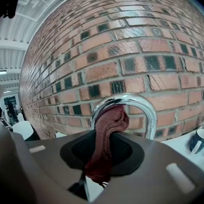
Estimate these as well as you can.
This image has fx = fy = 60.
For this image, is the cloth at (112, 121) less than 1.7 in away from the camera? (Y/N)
N
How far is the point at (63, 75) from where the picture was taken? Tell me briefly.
Roughly 9.3 in.
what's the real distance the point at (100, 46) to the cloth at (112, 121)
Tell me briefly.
Looks like 9.1 in.
